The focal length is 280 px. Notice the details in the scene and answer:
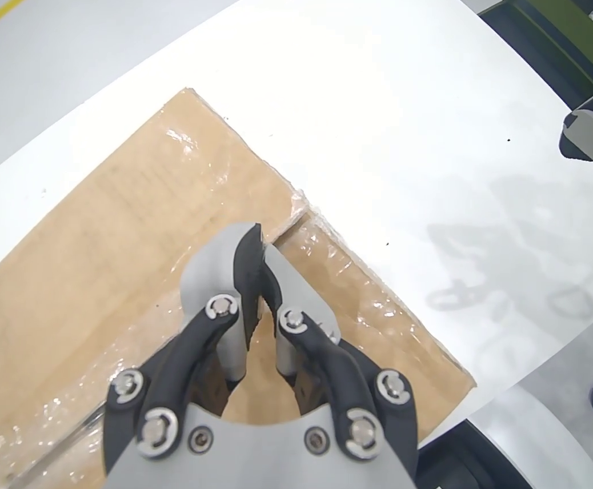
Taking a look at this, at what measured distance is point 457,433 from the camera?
610mm

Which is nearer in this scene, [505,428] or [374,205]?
[374,205]

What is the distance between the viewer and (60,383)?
13.9 centimetres

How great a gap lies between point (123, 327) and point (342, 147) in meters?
0.299

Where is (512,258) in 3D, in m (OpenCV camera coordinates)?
(0.235, 0.015, 0.316)

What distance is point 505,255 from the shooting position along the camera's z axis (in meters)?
0.317

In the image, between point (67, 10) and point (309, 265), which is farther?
point (67, 10)

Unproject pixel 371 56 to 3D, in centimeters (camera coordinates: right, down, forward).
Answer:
(9.8, -24.4, 36.2)

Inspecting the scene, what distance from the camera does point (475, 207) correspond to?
1.071ft

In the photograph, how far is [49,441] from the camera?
13.3 cm

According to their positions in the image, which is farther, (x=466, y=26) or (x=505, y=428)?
(x=505, y=428)

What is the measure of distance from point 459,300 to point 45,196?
541mm

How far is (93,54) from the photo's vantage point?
1104 mm

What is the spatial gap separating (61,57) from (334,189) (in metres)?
1.617

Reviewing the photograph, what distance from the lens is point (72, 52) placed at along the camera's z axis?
1109mm

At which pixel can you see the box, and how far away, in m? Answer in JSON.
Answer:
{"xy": [95, 241], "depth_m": 0.154}

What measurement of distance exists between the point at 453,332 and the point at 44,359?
359 mm

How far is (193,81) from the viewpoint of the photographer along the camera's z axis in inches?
14.13
